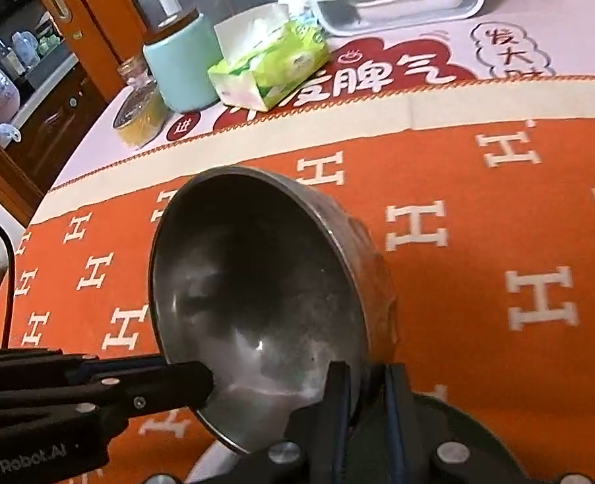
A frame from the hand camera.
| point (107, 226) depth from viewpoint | 46.4 cm |
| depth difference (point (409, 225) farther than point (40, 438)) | 21.8 cm |
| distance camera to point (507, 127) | 33.0 cm |
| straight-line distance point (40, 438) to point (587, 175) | 37.4 cm |
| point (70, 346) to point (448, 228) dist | 38.0 cm |
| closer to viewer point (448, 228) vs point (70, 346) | point (448, 228) |
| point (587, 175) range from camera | 26.7 cm |
